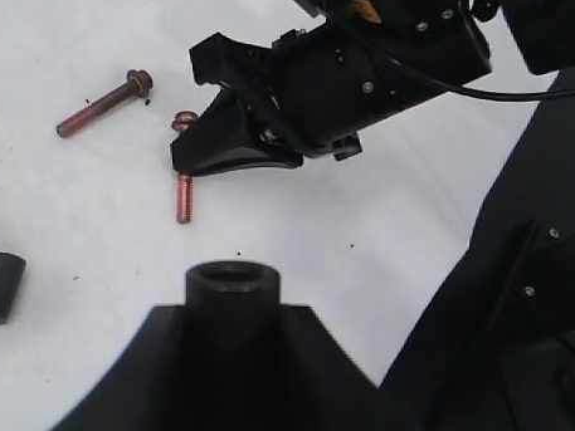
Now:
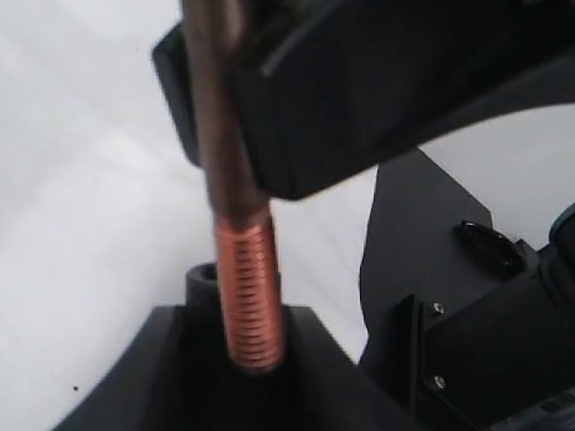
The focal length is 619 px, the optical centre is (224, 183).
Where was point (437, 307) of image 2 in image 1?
[552, 232]
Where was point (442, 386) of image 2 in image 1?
[531, 294]
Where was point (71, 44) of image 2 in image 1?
[261, 3]
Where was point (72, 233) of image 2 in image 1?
hidden
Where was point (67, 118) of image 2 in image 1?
hidden
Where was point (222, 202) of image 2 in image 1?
moved
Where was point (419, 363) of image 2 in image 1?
[518, 274]
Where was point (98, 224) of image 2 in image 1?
hidden
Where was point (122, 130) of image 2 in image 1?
hidden
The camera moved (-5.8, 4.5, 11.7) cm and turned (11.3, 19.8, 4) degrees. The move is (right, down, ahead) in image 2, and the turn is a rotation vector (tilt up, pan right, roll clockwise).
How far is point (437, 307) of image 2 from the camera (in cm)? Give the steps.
Match in image 1: (552, 232)
Lens distortion: small
With the camera's turn undone = (552, 232) rotated by (-11.3, -19.8, -4) degrees = (324, 332)
Disparity in x = 324 - 437 = -113 px
Pixels from centre = 324 - 224 = 100 px
Depth = (focal length * move right - pixels from centre * move ahead) / disparity = (619 * (-5.8) - 100 * 11.7) / (-113) = (-3590.2 - 1170) / (-113) = -4760.2 / (-113) = 42.1 cm
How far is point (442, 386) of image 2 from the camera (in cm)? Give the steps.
Match in image 1: (531, 294)
Lens distortion: small
With the camera's turn undone = (531, 294) rotated by (-11.3, -19.8, -4) degrees = (314, 395)
Disparity in x = 314 - 442 = -128 px
Pixels from centre = 314 - 224 = 90 px
Depth = (focal length * move right - pixels from centre * move ahead) / disparity = (619 * (-5.8) - 90 * 11.7) / (-128) = (-3590.2 - 1053) / (-128) = -4643.2 / (-128) = 36.3 cm
